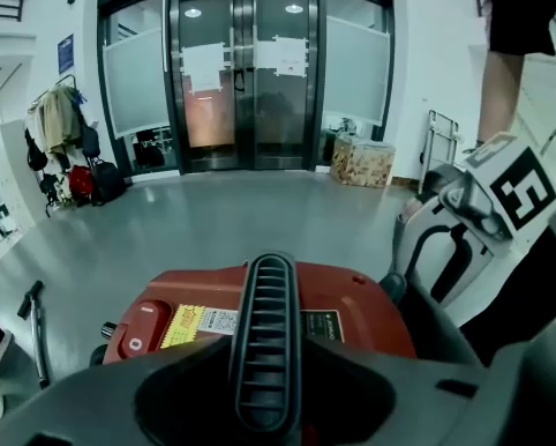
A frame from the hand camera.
<question>What depth would a depth sensor at the camera report for the red vacuum cleaner at 362,310?
(a) 0.077 m (b) 0.318 m (c) 0.123 m (d) 0.198 m</question>
<answer>(c)</answer>
<question>What depth would a depth sensor at the camera report for the grey floor at 234,218?
(a) 1.853 m (b) 2.982 m (c) 1.152 m</question>
<answer>(c)</answer>
<question>What depth would a depth sensor at the camera report for the black ribbed handle at 264,332?
(a) 0.056 m (b) 0.035 m (c) 0.091 m (d) 0.022 m</question>
<answer>(c)</answer>
<question>What depth would a depth sensor at the camera report for the surface at 210,230?
(a) 1.020 m (b) 0.535 m</question>
<answer>(a)</answer>
<question>What depth would a depth sensor at the camera report for the surface at 268,213?
(a) 0.562 m (b) 1.233 m</question>
<answer>(b)</answer>
<question>What depth would a depth sensor at the camera report for the surface at 338,108?
(a) 0.608 m (b) 1.079 m (c) 1.915 m</question>
<answer>(c)</answer>
